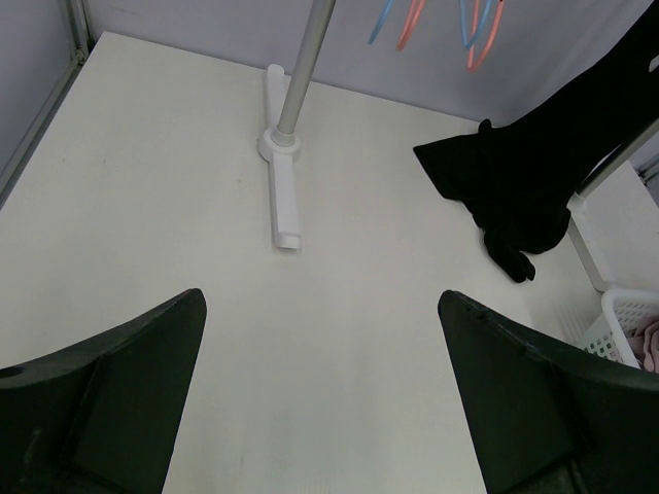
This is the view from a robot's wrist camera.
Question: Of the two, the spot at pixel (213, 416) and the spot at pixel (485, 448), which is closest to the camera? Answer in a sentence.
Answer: Between the spot at pixel (213, 416) and the spot at pixel (485, 448), the lens is nearest to the spot at pixel (485, 448).

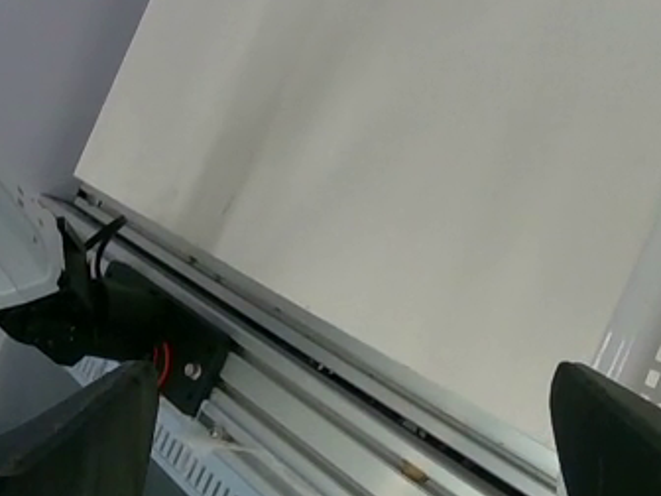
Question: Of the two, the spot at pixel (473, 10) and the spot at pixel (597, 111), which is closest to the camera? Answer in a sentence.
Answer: Between the spot at pixel (473, 10) and the spot at pixel (597, 111), the lens is nearest to the spot at pixel (597, 111).

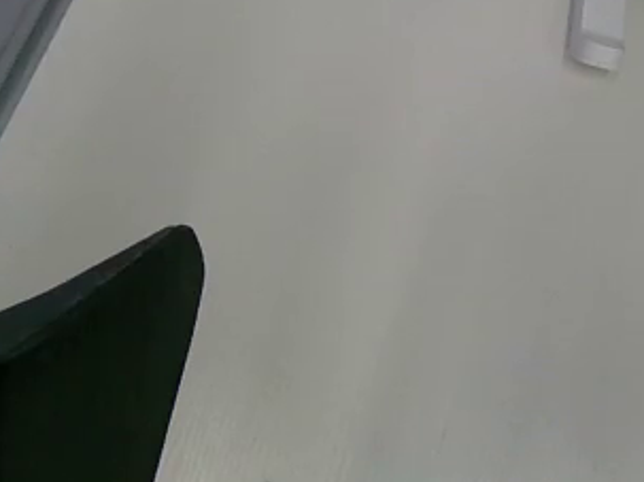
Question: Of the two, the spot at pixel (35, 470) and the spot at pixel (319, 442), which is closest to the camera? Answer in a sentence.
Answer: Between the spot at pixel (35, 470) and the spot at pixel (319, 442), the lens is nearest to the spot at pixel (35, 470).

